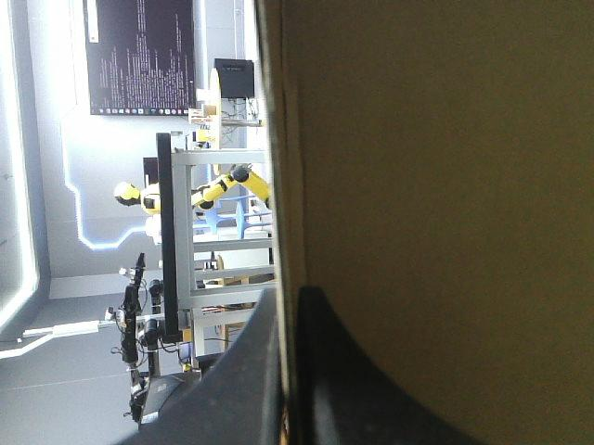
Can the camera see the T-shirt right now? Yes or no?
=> no
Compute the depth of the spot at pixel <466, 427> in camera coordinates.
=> It's roughly 0.5 ft from the lens.
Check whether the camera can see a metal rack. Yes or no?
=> yes
